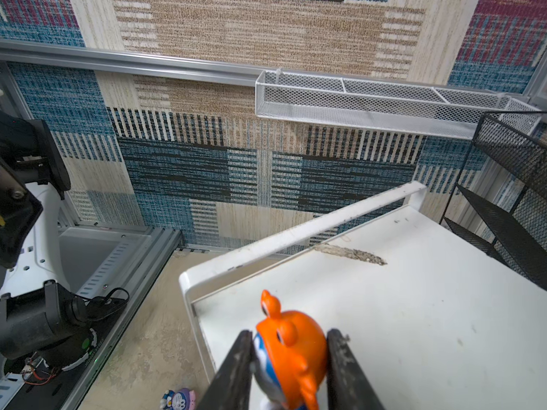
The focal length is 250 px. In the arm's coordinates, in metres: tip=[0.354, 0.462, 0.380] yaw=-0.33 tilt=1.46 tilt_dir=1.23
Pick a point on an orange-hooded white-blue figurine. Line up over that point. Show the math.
Orange-hooded white-blue figurine: pixel (290, 342)
Going straight down, the gripper lands at: (287, 347)
Error right in the image ≈ 0.000 m
Error up in the image ≈ -0.009 m (measured in the arm's xy plane; from this camera angle, the point appears above the landing spot)
Image right, in the arm's axes = (cos(yaw), sin(yaw)) = (cos(-0.33), sin(-0.33)) = (0.946, -0.324)
Image up, in the arm's axes = (-sin(yaw), cos(yaw)) = (0.324, 0.946)
Move = error right · image right + error up · image up = 0.000 · (0.946, -0.324) + (-0.009) · (0.324, 0.946) = (-0.003, -0.009) m
Goal = tip + move = (0.354, 0.462) + (-0.003, -0.009) = (0.351, 0.453) m
Length of the move = √((-0.003)² + (-0.009)²) = 0.009 m
Lined up before the move (within 0.02 m)? 0.009 < 0.02, so yes
